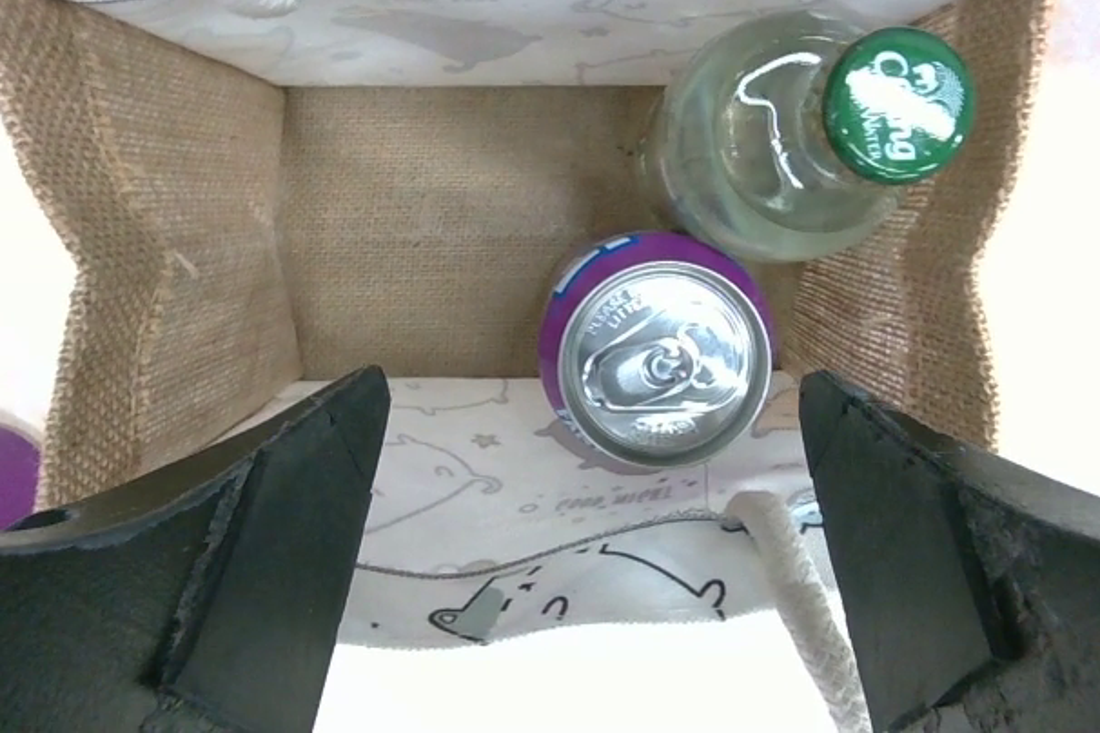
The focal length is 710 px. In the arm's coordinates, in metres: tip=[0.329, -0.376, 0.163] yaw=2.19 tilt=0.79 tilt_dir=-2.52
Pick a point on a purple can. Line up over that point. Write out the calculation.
Purple can: at (656, 347)
Where the gripper would land: (597, 366)
Error right in the picture ≈ 0.014 m
Error up in the picture ≈ 0.005 m
Picture right, in the arm's axes = (cos(yaw), sin(yaw)) = (cos(2.19), sin(2.19)) = (-0.580, 0.814)
Picture up, in the arm's axes = (-sin(yaw), cos(yaw)) = (-0.814, -0.580)
Move = error right · picture right + error up · picture up = 0.014 · (-0.580, 0.814) + 0.005 · (-0.814, -0.580) = (-0.012, 0.008) m
Target = tip + move = (0.329, -0.376) + (-0.012, 0.008) = (0.317, -0.368) m
Length of the move = √((-0.012)² + 0.008²) = 0.014 m
Lined up before the move (within 0.02 m)? 0.014 < 0.02, so yes
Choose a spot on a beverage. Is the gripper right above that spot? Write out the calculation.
Beverage: at (785, 156)
Where the gripper would land: (597, 366)
Error right in the picture ≈ 0.041 m
Error up in the picture ≈ 0.048 m
Picture right, in the arm's axes = (cos(yaw), sin(yaw)) = (cos(2.19), sin(2.19)) = (-0.580, 0.814)
Picture up, in the arm's axes = (-sin(yaw), cos(yaw)) = (-0.814, -0.580)
Move = error right · picture right + error up · picture up = 0.041 · (-0.580, 0.814) + 0.048 · (-0.814, -0.580) = (-0.063, 0.006) m
Target = tip + move = (0.329, -0.376) + (-0.063, 0.006) = (0.266, -0.370) m
Length of the move = √((-0.063)² + 0.006²) = 0.063 m
Lined up (within 0.02 m)? 0.063 ≥ 0.02, so no
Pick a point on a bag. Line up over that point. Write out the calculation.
Bag: at (220, 124)
Where the gripper would land: (597, 366)
Error right in the picture ≈ -0.115 m
Error up in the picture ≈ 0.068 m
Picture right, in the arm's axes = (cos(yaw), sin(yaw)) = (cos(2.19), sin(2.19)) = (-0.580, 0.814)
Picture up, in the arm's axes = (-sin(yaw), cos(yaw)) = (-0.814, -0.580)
Move = error right · picture right + error up · picture up = -0.115 · (-0.580, 0.814) + 0.068 · (-0.814, -0.580) = (0.011, -0.133) m
Target = tip + move = (0.329, -0.376) + (0.011, -0.133) = (0.340, -0.509) m
Length of the move = √(0.011² + (-0.133)²) = 0.133 m
Lined up before the move (within 0.02 m)? 0.133 ≥ 0.02, so no
